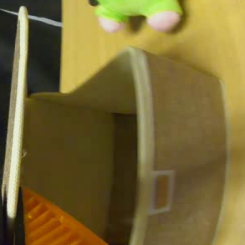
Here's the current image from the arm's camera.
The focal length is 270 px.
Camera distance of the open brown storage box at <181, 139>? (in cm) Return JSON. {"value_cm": 25.5}
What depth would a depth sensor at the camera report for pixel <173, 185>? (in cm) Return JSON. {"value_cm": 23.9}
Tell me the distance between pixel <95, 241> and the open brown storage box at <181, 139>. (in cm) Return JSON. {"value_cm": 16.9}
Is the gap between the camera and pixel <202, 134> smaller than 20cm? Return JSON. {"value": false}
